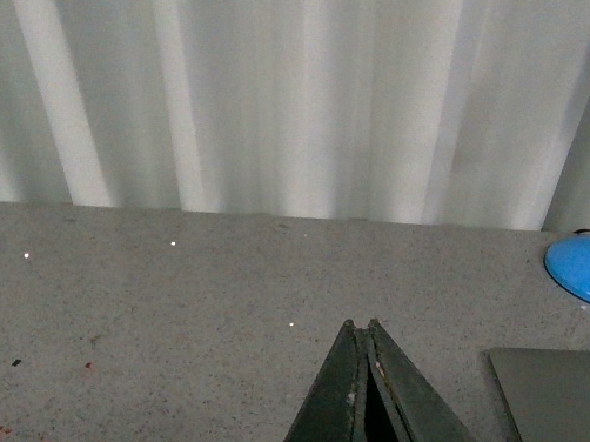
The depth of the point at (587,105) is 54.1cm.
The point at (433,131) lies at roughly 55.4cm from the camera.
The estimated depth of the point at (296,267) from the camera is 54.5cm.
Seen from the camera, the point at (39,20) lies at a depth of 54.4cm.
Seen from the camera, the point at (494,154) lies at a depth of 61.7cm.
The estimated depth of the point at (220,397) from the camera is 38.3cm.
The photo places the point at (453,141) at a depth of 57.7cm.
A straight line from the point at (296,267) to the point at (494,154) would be 30.7cm long.
